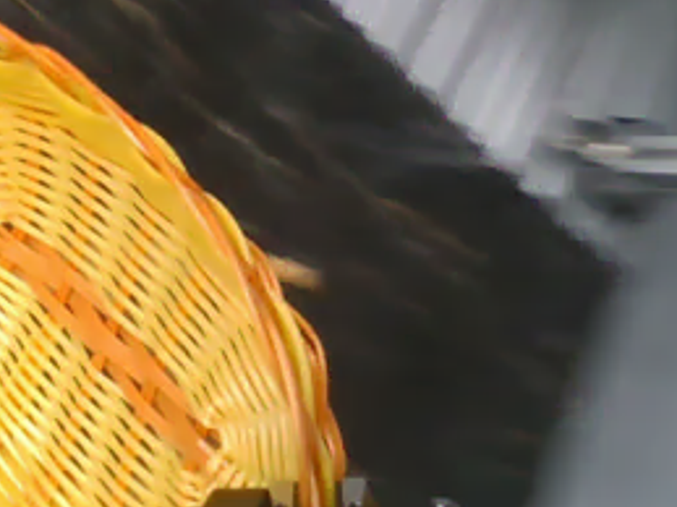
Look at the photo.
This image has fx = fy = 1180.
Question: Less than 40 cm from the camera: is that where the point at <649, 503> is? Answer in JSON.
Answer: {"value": false}

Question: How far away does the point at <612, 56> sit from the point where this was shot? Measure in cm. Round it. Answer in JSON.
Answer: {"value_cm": 78}

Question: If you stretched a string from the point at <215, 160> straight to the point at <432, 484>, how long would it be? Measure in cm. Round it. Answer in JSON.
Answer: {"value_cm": 24}

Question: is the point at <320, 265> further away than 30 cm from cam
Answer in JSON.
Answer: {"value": true}

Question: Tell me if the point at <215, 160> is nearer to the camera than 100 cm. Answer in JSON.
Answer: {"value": true}

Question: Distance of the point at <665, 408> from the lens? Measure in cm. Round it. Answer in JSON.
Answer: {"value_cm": 95}

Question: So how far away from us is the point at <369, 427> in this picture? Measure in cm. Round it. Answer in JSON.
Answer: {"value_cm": 66}

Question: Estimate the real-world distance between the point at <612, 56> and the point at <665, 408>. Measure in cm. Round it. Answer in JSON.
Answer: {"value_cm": 32}

